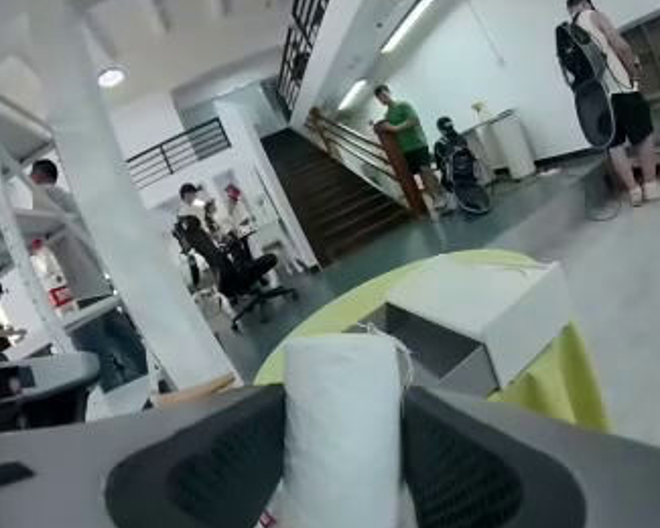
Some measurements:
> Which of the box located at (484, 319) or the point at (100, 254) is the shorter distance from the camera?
The box located at (484, 319)
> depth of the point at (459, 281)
0.43 m
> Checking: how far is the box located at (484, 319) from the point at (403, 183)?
3.46 m
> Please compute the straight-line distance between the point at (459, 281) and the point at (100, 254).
1.42 m
